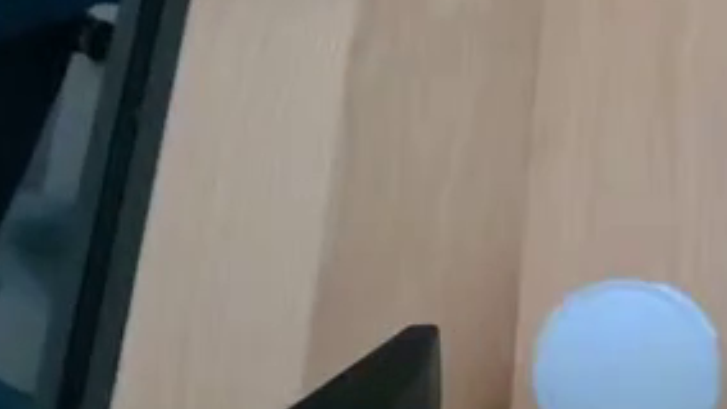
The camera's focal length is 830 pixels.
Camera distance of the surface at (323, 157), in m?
0.201 meters
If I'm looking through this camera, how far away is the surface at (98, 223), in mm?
214 millimeters
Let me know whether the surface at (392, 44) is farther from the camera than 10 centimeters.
Yes
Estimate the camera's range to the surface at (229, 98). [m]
0.213 meters
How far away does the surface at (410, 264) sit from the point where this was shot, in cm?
18.7 centimeters
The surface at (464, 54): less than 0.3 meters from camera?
Yes
